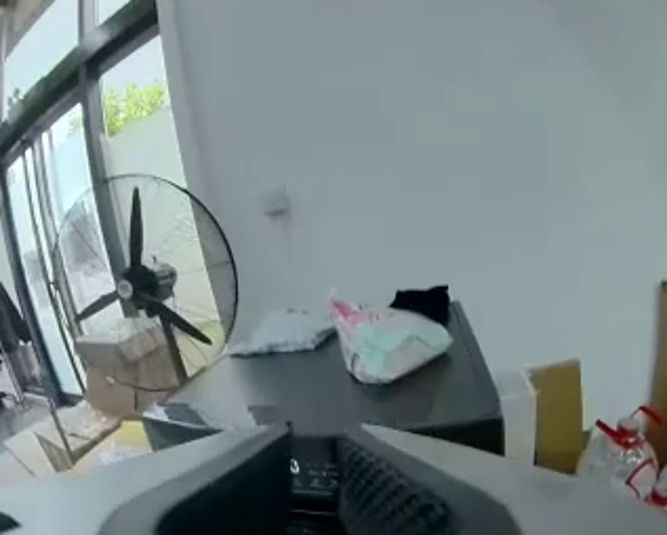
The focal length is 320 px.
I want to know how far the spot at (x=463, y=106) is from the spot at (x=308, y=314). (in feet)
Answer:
3.2 ft
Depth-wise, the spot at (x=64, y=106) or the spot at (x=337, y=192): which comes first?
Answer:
the spot at (x=337, y=192)
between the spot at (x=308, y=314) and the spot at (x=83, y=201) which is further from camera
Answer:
the spot at (x=83, y=201)
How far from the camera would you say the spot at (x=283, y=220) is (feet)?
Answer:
4.5 ft
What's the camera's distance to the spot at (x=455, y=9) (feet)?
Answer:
3.4 ft
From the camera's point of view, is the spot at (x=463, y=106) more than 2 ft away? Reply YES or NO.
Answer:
YES
